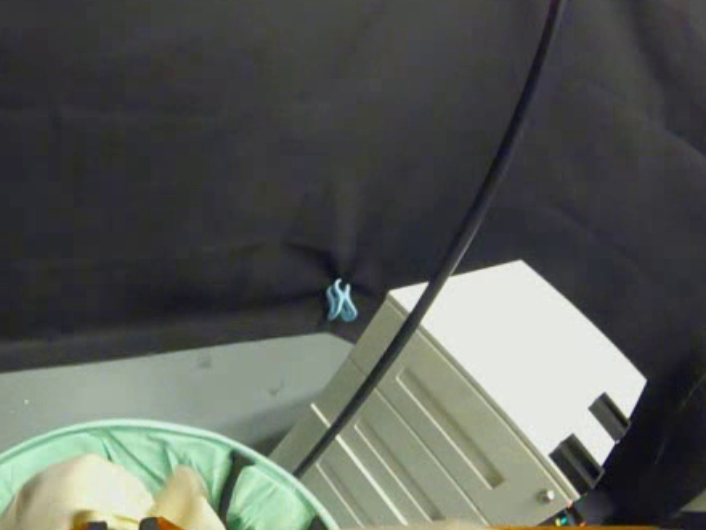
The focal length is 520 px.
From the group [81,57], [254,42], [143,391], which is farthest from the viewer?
[143,391]

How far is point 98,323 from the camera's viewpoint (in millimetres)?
943

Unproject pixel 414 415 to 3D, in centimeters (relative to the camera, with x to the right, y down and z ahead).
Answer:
(9.9, 22.9, 70.0)

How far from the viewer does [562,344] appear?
84.2cm

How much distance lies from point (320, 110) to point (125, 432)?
26.79 inches

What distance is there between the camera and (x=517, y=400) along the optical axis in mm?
635

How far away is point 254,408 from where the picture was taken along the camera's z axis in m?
1.12

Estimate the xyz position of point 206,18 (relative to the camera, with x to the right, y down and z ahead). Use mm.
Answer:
(-177, -420, 670)

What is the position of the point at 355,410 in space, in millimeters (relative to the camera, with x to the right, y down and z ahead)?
(14, 229, 714)

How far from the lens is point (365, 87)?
0.88 m

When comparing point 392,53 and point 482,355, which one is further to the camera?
point 392,53

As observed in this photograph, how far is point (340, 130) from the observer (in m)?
0.93

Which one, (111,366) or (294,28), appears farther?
(111,366)

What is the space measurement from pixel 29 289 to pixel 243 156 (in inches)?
18.70

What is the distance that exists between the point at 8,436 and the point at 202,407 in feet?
1.40

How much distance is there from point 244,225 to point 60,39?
0.53 meters

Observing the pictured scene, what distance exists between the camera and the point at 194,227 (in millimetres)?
914

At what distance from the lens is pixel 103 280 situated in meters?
0.87

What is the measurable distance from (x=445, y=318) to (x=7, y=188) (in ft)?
2.24

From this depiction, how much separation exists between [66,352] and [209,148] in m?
0.57

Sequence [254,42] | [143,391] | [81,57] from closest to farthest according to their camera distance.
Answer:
[81,57] → [254,42] → [143,391]

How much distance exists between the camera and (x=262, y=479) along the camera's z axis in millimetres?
471

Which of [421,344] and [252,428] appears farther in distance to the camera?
[252,428]
